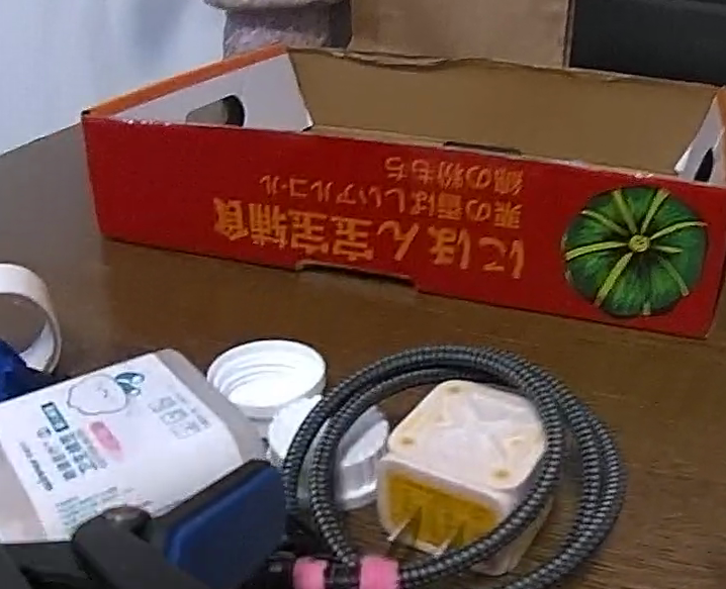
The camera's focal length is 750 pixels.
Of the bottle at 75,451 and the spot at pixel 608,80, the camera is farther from the spot at pixel 608,80.
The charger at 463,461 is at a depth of 189 mm.
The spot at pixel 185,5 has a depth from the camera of 795 mm.
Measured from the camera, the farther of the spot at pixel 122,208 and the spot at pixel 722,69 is the spot at pixel 722,69.
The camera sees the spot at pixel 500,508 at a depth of 178 mm.
